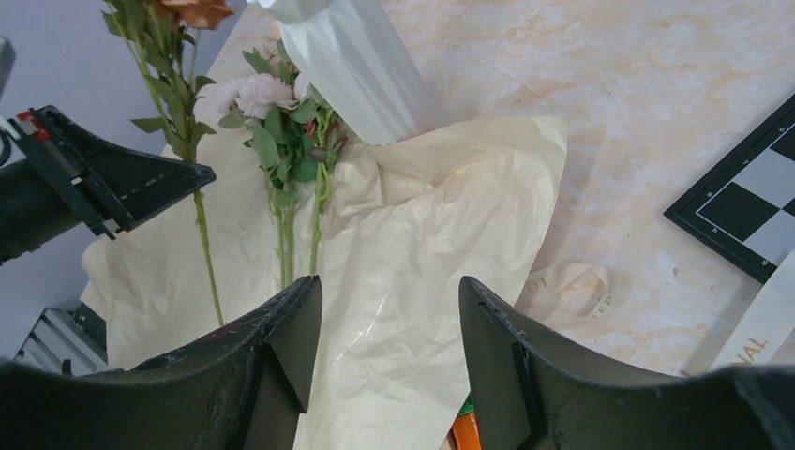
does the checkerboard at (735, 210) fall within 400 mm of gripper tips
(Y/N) Y
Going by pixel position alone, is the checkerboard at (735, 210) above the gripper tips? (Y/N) Y
